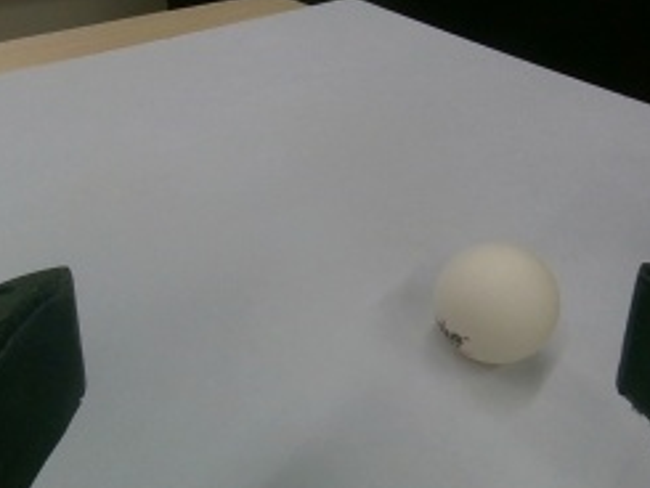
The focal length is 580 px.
> Depth reading at the white ball? No need to be exact. Don't use digits.
eighteen centimetres
> Exceeds 8.3 centimetres in width: the white ball? Answer yes or no.
no
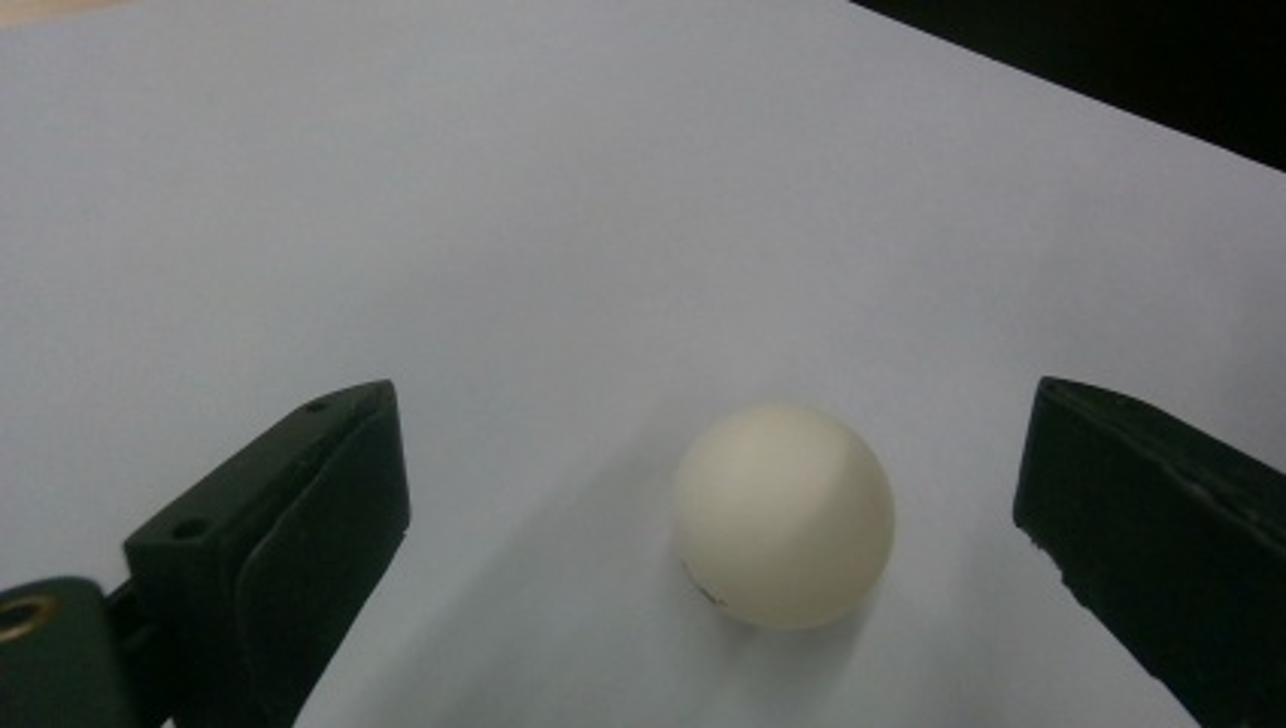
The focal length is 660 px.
> Depth reading at the white ball? No need to be exact. Don't use digits.
eleven centimetres
